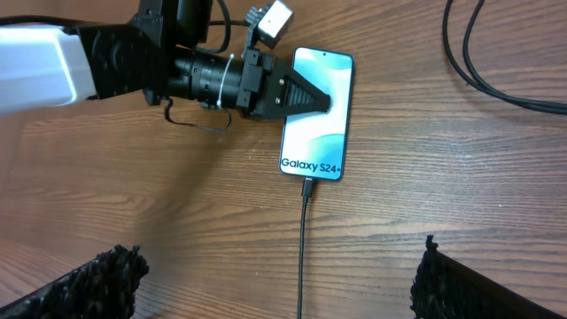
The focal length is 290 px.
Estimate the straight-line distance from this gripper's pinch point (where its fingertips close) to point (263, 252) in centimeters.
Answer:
28.4

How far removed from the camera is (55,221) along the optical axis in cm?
57.9

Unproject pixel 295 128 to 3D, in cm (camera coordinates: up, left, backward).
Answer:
(3.6, -1.8, -35.4)

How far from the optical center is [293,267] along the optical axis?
0.344 meters

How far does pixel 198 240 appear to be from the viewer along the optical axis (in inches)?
16.25

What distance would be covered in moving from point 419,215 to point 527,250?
9.1 cm

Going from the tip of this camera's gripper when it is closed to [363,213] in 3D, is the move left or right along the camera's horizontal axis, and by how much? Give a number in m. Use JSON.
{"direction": "right", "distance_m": 0.094}

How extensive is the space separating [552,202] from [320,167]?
217 millimetres

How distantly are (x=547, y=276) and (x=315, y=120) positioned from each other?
261 millimetres

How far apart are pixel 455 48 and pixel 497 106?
0.081 metres

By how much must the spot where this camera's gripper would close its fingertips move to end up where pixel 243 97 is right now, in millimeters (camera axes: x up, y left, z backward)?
(98, 39, -204)

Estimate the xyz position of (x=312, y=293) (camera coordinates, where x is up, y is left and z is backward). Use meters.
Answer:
(-0.155, -0.036, -0.328)

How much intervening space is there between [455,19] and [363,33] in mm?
104

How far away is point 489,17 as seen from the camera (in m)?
0.312

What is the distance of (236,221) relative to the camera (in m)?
0.393

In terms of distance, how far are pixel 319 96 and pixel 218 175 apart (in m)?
0.191

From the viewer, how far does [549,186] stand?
259mm

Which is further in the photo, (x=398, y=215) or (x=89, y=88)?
(x=398, y=215)

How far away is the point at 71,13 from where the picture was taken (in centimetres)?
75.6

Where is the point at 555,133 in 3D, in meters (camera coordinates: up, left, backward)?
(0.023, -0.256, -0.266)

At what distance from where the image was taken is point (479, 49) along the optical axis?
0.309 m

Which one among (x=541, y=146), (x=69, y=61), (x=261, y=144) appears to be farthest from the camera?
(x=261, y=144)

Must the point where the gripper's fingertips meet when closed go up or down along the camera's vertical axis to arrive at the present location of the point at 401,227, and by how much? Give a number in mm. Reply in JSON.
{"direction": "down", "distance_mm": 39}

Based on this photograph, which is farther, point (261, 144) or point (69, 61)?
point (261, 144)

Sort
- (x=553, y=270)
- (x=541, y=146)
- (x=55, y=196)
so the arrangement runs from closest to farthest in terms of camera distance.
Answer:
1. (x=553, y=270)
2. (x=541, y=146)
3. (x=55, y=196)

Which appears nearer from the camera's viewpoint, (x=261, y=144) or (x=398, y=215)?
(x=398, y=215)

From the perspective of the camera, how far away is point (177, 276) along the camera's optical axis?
415 mm
